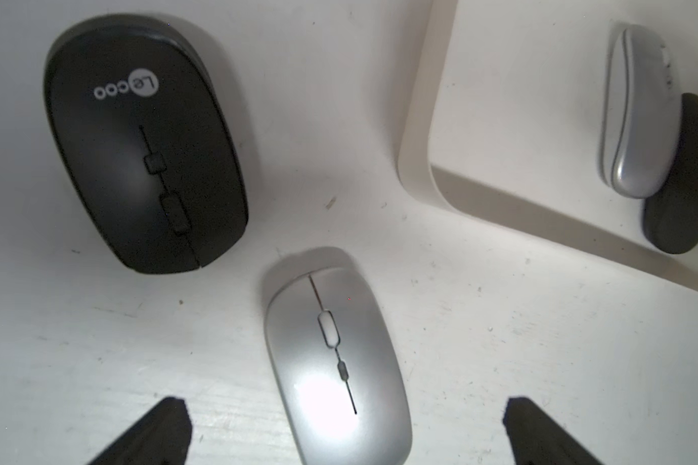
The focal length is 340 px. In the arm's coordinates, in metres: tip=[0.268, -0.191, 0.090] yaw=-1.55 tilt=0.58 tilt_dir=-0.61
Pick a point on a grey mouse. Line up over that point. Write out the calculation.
Grey mouse: at (329, 344)
Where the gripper would land: (300, 339)
Error right in the picture ≈ 0.013 m
Error up in the picture ≈ -0.003 m
Picture right, in the arm's axes = (cos(yaw), sin(yaw)) = (cos(-1.55), sin(-1.55)) = (0.021, -1.000)
Picture up, in the arm's axes = (-sin(yaw), cos(yaw)) = (1.000, 0.021)
Move = error right × picture right + error up × picture up = 0.013 × (0.021, -1.000) + (-0.003) × (1.000, 0.021) = (-0.003, -0.013) m
New position = tip + move = (0.268, -0.191) + (-0.003, -0.013) = (0.265, -0.204) m
Length of the move = √((-0.003)² + (-0.013)²) = 0.013 m
Lined up already (within 0.02 m)? 0.013 < 0.02, so yes
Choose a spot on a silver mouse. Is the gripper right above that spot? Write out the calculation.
Silver mouse: at (643, 117)
Where the gripper would land: (300, 339)
Error right in the picture ≈ 0.223 m
Error up in the picture ≈ 0.111 m
Picture right, in the arm's axes = (cos(yaw), sin(yaw)) = (cos(-1.55), sin(-1.55)) = (0.021, -1.000)
Picture up, in the arm's axes = (-sin(yaw), cos(yaw)) = (1.000, 0.021)
Move = error right × picture right + error up × picture up = 0.223 × (0.021, -1.000) + 0.111 × (1.000, 0.021) = (0.116, -0.221) m
New position = tip + move = (0.268, -0.191) + (0.116, -0.221) = (0.384, -0.412) m
Length of the move = √(0.116² + (-0.221)²) = 0.250 m
Lined up (within 0.02 m)? 0.250 ≥ 0.02, so no
